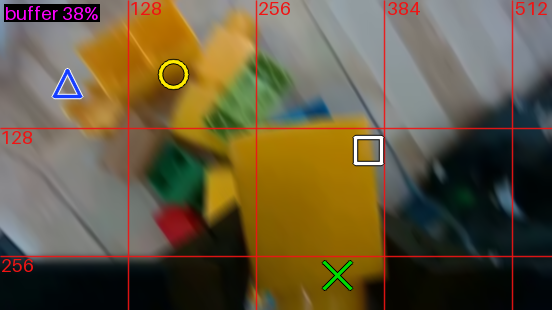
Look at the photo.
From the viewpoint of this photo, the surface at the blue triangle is 213 millimeters away.
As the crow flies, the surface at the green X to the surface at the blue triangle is 243 millimeters.
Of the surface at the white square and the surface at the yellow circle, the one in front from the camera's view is the surface at the white square.
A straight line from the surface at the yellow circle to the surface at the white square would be 175 millimeters long.
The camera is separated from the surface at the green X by 68 millimeters.
